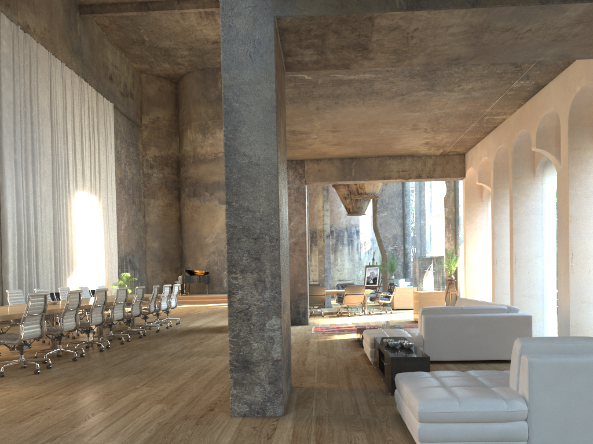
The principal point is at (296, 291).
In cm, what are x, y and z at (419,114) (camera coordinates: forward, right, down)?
(860, 208, -299)

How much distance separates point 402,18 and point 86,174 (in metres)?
17.5

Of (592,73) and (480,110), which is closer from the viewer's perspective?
(592,73)

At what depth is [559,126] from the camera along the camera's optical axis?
7697mm

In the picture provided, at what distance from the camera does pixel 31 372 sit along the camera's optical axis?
6493mm

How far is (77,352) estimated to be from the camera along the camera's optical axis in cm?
817

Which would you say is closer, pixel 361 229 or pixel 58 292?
pixel 58 292

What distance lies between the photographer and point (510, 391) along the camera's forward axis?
3345 millimetres

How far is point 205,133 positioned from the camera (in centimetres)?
2540

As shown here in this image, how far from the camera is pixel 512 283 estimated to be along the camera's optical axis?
8857 mm

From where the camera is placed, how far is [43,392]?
530 centimetres

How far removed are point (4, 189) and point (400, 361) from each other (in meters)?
13.5

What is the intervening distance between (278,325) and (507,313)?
145 inches

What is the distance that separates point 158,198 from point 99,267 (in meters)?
7.30

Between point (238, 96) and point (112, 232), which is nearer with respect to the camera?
point (238, 96)

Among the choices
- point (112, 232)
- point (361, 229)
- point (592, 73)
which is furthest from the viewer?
point (361, 229)

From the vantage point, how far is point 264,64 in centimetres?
413

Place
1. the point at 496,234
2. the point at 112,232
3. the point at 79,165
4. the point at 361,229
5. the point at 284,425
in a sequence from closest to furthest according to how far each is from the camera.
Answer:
the point at 284,425 → the point at 496,234 → the point at 79,165 → the point at 112,232 → the point at 361,229

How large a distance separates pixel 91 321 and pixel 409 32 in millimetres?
6278

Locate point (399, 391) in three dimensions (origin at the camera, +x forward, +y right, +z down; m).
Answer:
(3.92, 0.79, 0.77)

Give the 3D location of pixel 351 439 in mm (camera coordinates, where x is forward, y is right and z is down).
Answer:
(3588, 386, 1048)

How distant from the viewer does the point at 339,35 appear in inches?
175

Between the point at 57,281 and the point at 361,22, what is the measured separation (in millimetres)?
15289
